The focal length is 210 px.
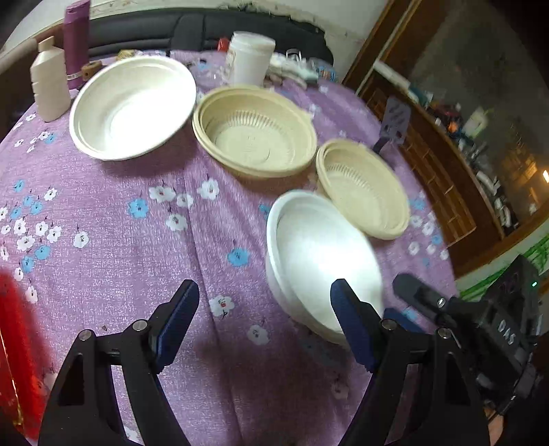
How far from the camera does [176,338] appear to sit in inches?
3.03

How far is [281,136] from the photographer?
273mm

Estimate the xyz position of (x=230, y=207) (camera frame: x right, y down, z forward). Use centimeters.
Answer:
(-3.3, -1.8, 20.8)

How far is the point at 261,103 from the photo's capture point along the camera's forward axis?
25.6cm

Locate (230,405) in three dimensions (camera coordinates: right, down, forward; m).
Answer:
(-0.027, 0.143, 0.121)

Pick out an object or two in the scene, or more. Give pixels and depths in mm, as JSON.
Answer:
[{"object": "worktop", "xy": [103, 220], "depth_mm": 162}]

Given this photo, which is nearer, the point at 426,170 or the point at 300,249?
the point at 300,249

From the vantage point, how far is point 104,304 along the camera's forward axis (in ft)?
0.425

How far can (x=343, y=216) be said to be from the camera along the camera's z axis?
19.9 centimetres

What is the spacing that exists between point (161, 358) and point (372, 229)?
20.9cm

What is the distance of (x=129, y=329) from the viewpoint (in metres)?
0.066

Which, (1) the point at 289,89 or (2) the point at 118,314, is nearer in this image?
(2) the point at 118,314

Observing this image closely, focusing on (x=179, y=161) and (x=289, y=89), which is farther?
(x=289, y=89)

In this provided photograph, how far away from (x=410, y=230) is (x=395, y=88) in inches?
42.30

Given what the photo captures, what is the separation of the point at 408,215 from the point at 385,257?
63 millimetres

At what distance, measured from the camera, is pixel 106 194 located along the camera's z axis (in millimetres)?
174

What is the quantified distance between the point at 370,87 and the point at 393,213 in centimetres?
129.3

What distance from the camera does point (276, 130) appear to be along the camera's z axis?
0.275 meters
